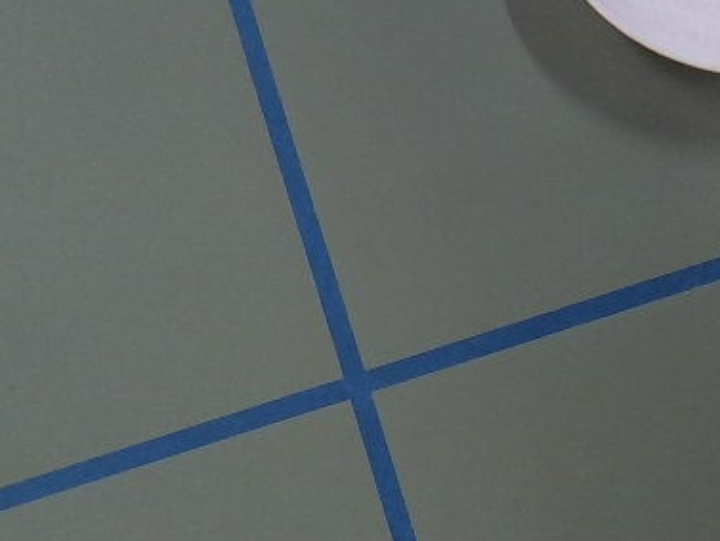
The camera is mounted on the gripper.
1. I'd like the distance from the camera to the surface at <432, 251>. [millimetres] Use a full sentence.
The camera is separated from the surface at <432, 251> by 412 millimetres.
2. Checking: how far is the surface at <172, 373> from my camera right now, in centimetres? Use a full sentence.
Looking through the camera, the surface at <172, 373> is about 41.6 centimetres away.
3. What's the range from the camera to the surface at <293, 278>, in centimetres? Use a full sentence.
From the viewpoint of this photo, the surface at <293, 278> is 41.7 centimetres away.
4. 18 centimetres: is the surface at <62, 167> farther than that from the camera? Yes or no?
yes
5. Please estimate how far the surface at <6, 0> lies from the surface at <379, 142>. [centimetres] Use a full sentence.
The actual distance between the surface at <6, 0> and the surface at <379, 142> is close to 19.7 centimetres.
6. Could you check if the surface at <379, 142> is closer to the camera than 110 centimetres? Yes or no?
yes
